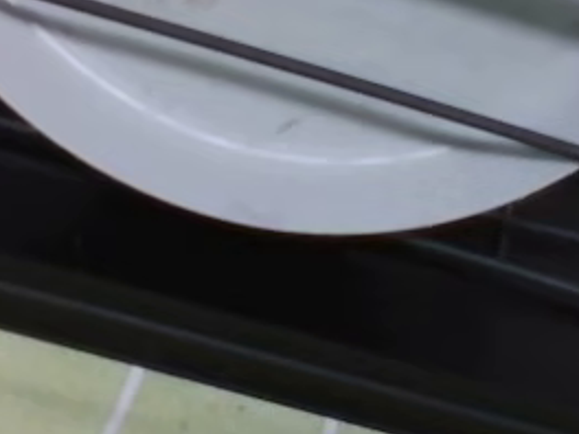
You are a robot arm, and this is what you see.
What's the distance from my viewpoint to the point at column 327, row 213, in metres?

About 0.293m.

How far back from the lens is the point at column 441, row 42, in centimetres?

Roughly 28.4cm from the viewpoint.

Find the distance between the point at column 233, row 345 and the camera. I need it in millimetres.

Looks like 294mm.

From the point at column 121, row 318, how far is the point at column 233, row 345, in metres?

Best guess: 0.025m.

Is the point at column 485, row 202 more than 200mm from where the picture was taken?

Yes.

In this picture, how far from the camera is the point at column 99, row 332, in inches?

Looks like 11.6in.

